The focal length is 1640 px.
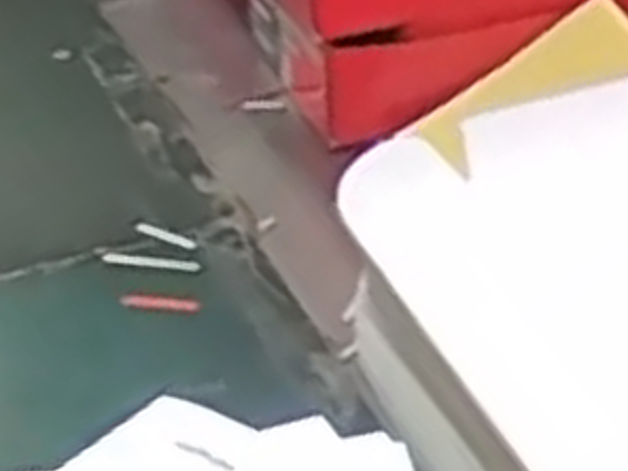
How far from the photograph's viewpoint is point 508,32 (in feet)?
3.72

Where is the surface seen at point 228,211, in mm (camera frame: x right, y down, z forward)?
(-55, -15, 1038)

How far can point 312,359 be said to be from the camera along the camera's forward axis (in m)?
0.88

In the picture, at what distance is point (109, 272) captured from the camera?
0.98 m

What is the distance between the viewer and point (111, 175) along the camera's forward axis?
3.788 ft

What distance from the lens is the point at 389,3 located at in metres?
1.12

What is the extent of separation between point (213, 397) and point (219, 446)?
130 mm

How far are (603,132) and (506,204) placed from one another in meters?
0.07

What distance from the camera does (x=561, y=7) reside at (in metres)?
1.14

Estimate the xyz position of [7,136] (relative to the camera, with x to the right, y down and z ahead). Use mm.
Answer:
(-212, -68, 1130)

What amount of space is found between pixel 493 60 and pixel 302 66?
6.20 inches

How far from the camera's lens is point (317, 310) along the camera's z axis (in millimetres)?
1115

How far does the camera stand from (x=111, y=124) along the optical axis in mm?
1154

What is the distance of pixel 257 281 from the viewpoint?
972 millimetres

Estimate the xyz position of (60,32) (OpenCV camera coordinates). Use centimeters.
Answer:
(-21.4, -17.1, 138.9)

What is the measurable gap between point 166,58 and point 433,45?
288mm

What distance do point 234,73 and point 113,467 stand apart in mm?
594
